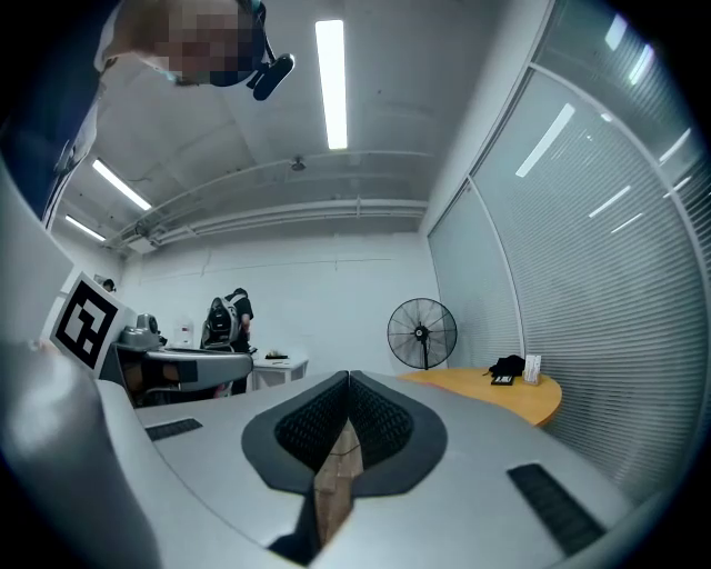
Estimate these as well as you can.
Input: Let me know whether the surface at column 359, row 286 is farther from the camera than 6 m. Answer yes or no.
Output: No.
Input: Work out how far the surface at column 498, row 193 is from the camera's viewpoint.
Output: 0.93 m.
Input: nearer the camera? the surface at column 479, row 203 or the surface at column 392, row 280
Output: The surface at column 479, row 203.
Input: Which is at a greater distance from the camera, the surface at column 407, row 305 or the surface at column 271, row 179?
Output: The surface at column 271, row 179.
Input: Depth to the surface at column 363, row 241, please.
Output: 2.48 m.
